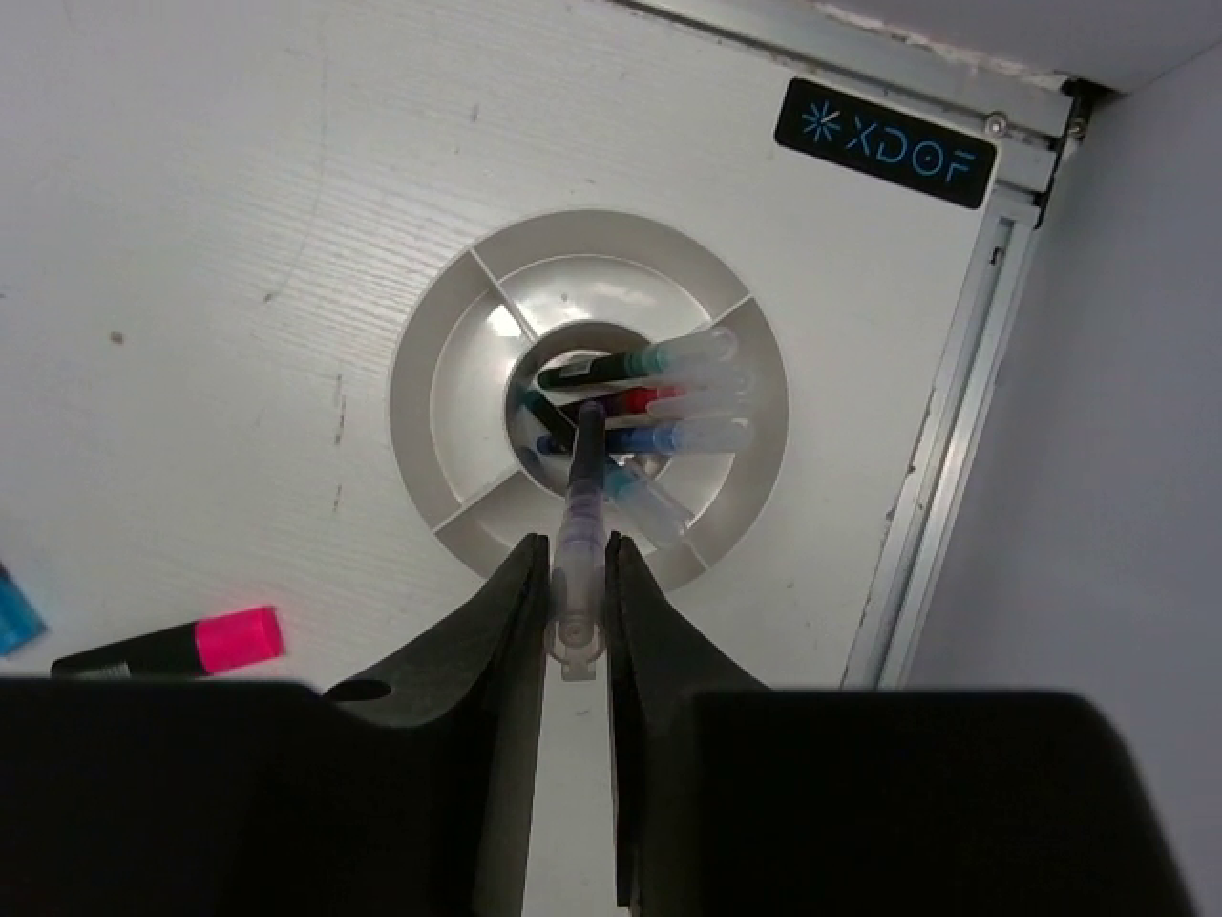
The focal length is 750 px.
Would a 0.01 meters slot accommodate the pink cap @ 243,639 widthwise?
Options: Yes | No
No
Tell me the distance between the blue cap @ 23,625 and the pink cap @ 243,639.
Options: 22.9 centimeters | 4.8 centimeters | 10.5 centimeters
10.5 centimeters
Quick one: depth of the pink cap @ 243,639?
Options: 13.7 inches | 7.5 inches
13.7 inches
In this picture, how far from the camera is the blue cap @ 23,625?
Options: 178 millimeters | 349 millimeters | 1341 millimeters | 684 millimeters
349 millimeters
